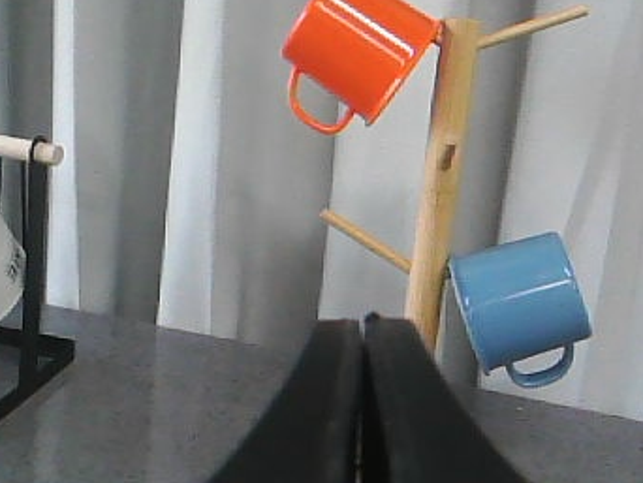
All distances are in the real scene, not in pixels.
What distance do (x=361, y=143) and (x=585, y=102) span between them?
0.558 ft

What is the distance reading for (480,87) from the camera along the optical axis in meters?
0.684

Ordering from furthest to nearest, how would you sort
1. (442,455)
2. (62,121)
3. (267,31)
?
(62,121)
(267,31)
(442,455)

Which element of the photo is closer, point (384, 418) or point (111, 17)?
point (384, 418)

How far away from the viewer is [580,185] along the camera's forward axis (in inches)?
25.86

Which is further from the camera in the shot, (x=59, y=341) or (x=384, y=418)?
(x=59, y=341)

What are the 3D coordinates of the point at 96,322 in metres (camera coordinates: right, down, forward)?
(-0.183, 0.065, 0.776)

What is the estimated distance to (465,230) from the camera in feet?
2.356

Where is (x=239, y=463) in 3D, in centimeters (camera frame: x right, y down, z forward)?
(-0.7, 1.9, 8.1)

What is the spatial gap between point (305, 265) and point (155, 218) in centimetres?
13.8

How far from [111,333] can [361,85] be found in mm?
352

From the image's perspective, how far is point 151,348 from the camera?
0.740 meters

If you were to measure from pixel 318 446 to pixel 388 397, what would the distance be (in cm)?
1.1

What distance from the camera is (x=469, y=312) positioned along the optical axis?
1.756ft

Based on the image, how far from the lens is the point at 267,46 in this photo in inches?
28.03

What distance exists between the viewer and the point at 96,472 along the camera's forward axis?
577 mm

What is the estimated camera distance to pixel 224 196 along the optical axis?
73.8 cm

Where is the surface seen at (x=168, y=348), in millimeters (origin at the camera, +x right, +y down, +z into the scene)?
(-120, 83, 743)

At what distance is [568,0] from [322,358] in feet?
1.923

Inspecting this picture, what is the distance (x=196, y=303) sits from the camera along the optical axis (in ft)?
2.538

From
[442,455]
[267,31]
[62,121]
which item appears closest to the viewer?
[442,455]

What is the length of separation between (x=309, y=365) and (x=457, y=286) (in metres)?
0.451

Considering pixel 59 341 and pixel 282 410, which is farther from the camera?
pixel 59 341
